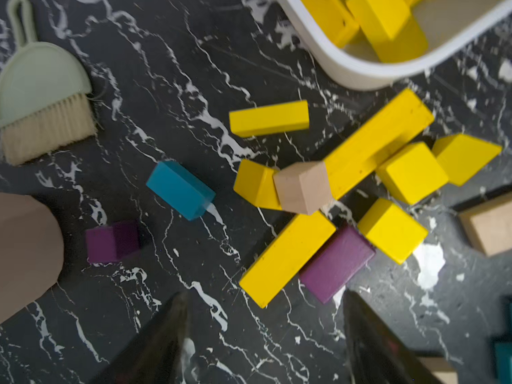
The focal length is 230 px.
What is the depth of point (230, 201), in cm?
21.0
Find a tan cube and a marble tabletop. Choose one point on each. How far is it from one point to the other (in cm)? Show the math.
Tan cube: at (301, 188), depth ≈ 15.7 cm
Marble tabletop: at (159, 65), depth ≈ 21.8 cm
Difference in the image plane ≈ 16.6 cm
Depth difference = 21.8 - 15.7 = 6.1 cm
Distance = √(difference in the image plane² + depth difference²) = √(16.6² + 6.1²) = 17.7 cm
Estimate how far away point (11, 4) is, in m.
0.241
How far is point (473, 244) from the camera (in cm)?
17.1
